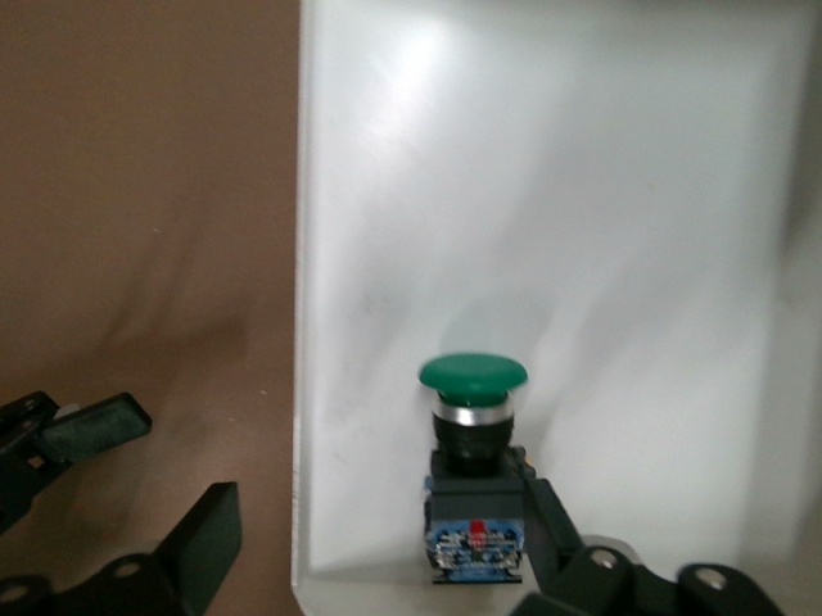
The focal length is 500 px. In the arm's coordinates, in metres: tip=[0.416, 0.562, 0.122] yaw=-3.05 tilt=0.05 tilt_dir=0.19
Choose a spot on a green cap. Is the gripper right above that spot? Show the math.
Green cap: pixel (469, 379)
Going straight down, the gripper lands at: (394, 430)
Gap right in the picture ≈ 0.030 m
Gap up in the picture ≈ 0.033 m
Picture right, in the arm's axes = (cos(yaw), sin(yaw)) = (cos(-3.05), sin(-3.05)) = (-0.996, -0.091)
Picture up, in the arm's axes = (-sin(yaw), cos(yaw)) = (0.091, -0.996)
Move = gap right * picture right + gap up * picture up = 0.030 * (-0.996, -0.091) + 0.033 * (0.091, -0.996) = (-0.027, -0.036) m
Goal = tip + move = (0.416, 0.562) + (-0.027, -0.036) = (0.389, 0.526) m
Length of the move = sqrt((-0.027)^2 + (-0.036)^2) = 0.045 m
Lined up (within 0.02 m)? 0.045 >= 0.02, so no
